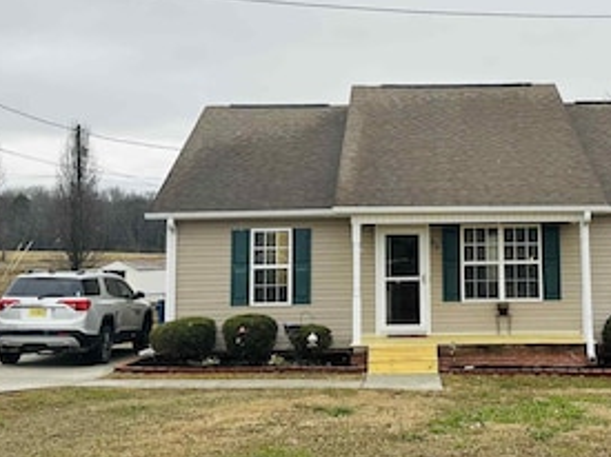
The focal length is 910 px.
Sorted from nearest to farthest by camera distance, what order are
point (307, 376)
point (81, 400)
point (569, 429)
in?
point (569, 429) < point (81, 400) < point (307, 376)

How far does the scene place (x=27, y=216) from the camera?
67.0m

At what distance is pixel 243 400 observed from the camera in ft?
40.2

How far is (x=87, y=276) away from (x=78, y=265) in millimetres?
19938

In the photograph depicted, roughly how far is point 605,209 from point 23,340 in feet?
33.8

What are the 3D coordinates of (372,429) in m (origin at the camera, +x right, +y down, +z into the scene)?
(0.73, 2.11, 9.80)

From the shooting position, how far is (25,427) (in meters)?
10.6

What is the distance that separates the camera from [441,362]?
50.8 feet

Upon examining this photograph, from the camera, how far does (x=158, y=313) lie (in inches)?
1006

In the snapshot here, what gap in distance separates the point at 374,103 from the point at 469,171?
3646mm

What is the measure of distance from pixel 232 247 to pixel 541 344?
5870 mm

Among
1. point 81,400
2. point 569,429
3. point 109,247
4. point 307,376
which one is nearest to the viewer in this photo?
point 569,429

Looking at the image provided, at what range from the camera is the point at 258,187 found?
57.1 ft

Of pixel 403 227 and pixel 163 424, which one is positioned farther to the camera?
pixel 403 227

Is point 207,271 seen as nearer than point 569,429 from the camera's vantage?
No

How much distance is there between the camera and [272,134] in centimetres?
1937

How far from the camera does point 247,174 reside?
1788cm

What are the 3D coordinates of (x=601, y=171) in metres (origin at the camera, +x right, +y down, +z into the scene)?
(5.71, -1.08, 16.98)

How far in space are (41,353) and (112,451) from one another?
9485 millimetres

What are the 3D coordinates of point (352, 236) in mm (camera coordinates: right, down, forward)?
(866, 129, 16502)

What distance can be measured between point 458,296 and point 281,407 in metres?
5.89

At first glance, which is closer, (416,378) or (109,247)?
(416,378)

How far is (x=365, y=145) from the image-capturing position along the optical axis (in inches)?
707
